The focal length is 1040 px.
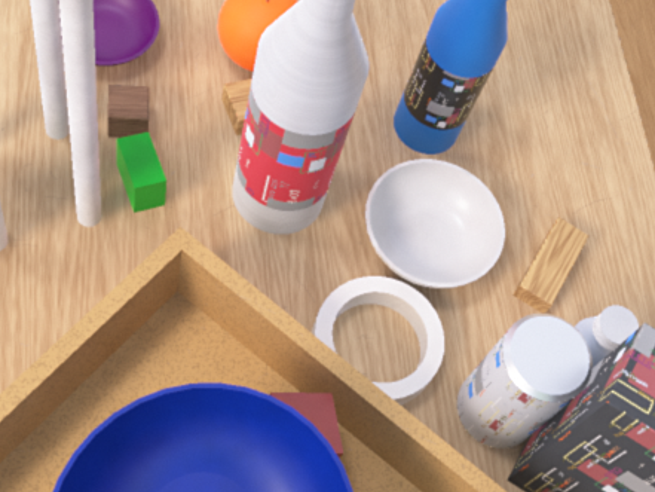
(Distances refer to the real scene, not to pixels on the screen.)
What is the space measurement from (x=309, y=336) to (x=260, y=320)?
0.038 metres

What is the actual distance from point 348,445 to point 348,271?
5.77 inches

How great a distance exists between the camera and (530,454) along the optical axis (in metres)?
0.757

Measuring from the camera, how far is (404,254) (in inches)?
33.79

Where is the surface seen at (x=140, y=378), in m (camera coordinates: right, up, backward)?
(-0.137, -0.097, -0.774)

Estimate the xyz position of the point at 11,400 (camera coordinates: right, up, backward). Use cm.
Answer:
(-20.2, -9.9, -67.9)

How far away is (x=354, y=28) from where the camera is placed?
2.195 ft

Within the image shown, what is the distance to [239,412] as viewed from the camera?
661mm

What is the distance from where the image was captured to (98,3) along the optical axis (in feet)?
3.004

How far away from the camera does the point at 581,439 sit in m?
0.674

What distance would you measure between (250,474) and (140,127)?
12.44 inches

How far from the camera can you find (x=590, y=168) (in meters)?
0.937

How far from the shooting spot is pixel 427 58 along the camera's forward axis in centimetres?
82.2
